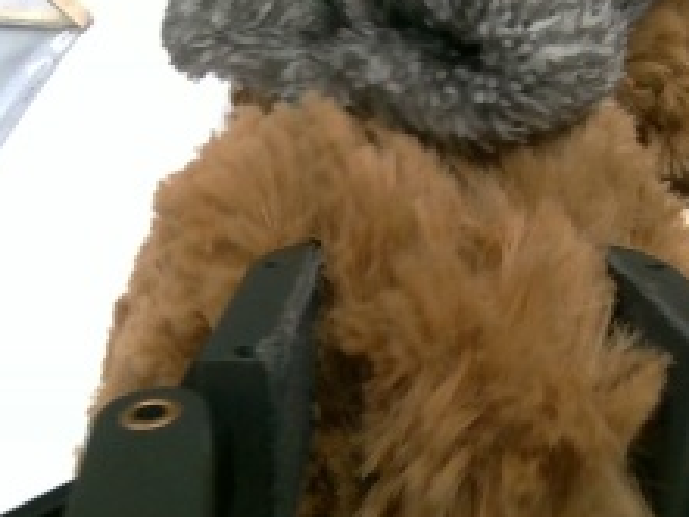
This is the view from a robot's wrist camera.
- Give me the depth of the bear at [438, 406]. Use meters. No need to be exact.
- about 0.08 meters
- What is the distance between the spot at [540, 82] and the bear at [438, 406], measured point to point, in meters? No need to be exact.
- about 0.06 meters
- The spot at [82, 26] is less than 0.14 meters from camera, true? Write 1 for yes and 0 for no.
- 0
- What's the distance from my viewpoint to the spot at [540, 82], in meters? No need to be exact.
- about 0.11 meters
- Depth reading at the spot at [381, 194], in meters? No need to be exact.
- about 0.11 meters
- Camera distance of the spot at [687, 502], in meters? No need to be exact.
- about 0.07 meters
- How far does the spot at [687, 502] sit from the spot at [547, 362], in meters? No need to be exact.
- about 0.02 meters
